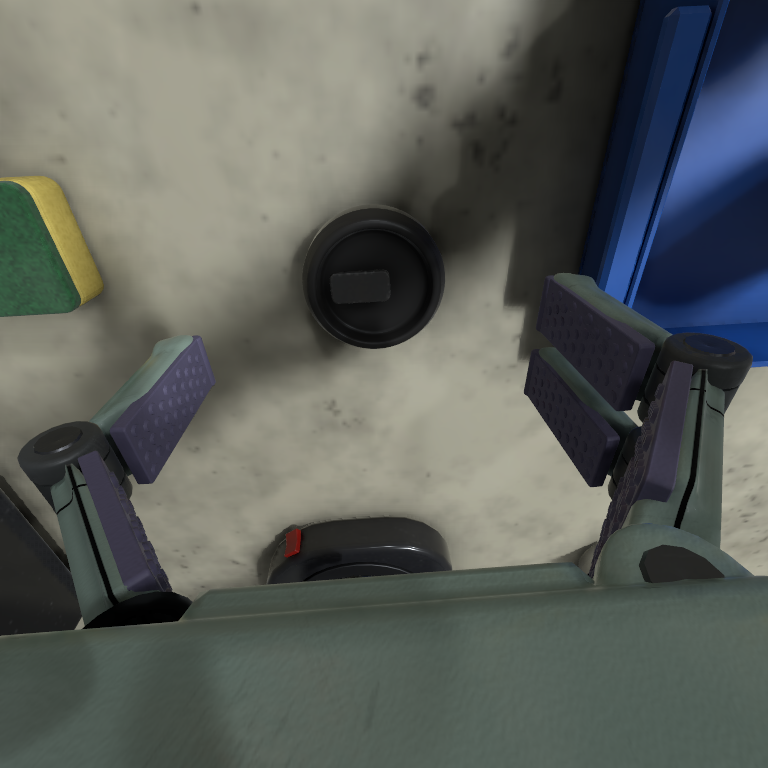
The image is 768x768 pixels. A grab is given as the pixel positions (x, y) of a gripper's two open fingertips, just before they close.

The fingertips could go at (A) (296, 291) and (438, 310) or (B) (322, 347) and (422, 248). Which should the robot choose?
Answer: A

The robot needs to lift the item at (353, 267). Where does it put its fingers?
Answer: [[299, 279], [447, 266]]

